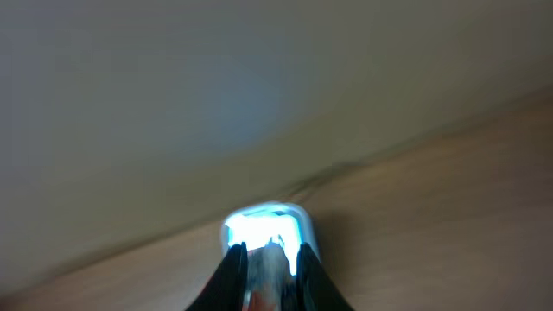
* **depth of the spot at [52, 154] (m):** 0.302
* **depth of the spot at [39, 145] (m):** 0.289
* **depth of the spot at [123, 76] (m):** 0.241
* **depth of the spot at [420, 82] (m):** 0.306
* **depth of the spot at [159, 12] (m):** 0.205
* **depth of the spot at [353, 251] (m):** 0.352
